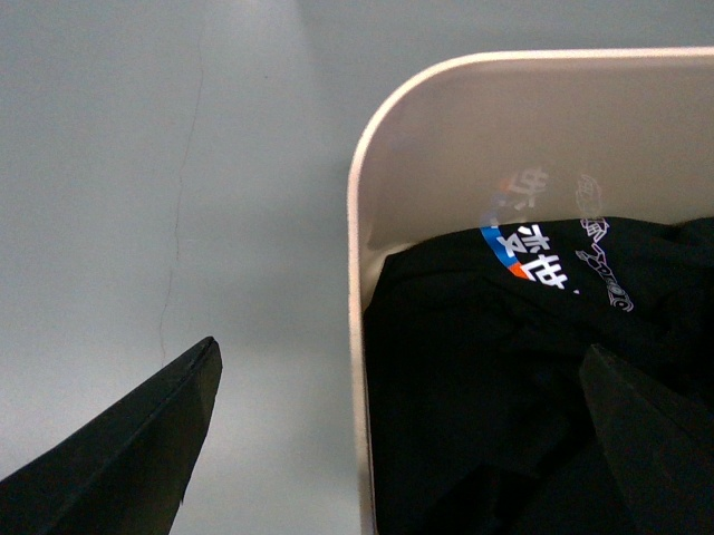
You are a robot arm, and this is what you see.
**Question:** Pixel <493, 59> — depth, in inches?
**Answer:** 5.7 inches

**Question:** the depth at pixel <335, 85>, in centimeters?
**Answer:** 38.7 centimeters

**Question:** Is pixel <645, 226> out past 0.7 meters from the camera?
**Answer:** Nope

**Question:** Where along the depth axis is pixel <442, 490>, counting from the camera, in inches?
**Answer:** 10.7 inches

